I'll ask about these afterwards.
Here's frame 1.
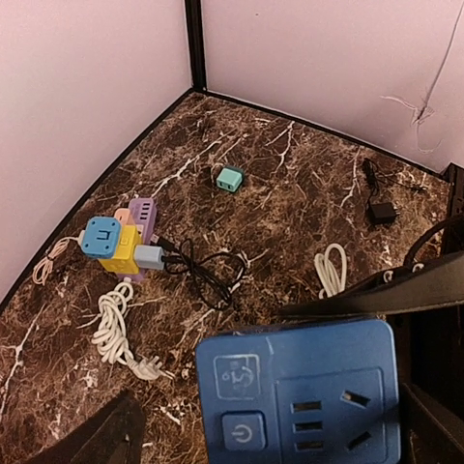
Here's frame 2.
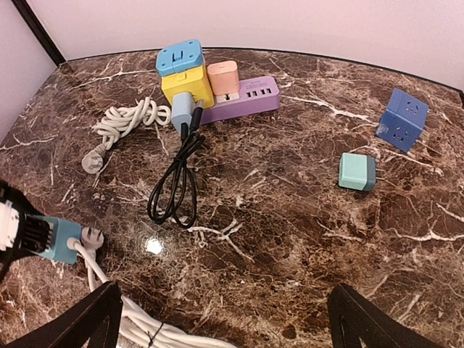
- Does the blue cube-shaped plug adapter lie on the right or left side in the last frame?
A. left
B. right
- A
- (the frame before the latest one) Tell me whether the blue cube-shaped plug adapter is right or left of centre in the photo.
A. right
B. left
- A
